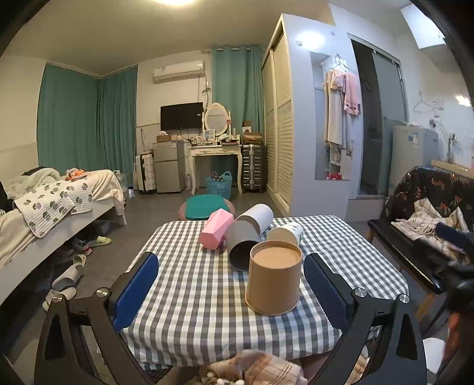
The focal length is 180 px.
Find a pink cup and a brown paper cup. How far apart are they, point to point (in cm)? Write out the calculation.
Pink cup: pixel (216, 228), depth ~ 40.6 cm
Brown paper cup: pixel (274, 278), depth ~ 20.7 cm
Gap across the image ~ 9.2 cm
Depth gap = 40.6 - 20.7 = 19.9 cm
Straight-line distance = sqrt(gap across the image**2 + depth gap**2) = sqrt(9.2**2 + 19.9**2) = 21.9 cm
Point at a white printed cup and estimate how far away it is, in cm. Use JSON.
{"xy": [286, 234], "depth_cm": 34.5}
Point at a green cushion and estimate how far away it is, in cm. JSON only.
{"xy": [204, 204], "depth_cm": 83.4}
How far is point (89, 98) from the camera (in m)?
2.262
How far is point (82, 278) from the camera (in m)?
0.854
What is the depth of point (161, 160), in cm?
258.2
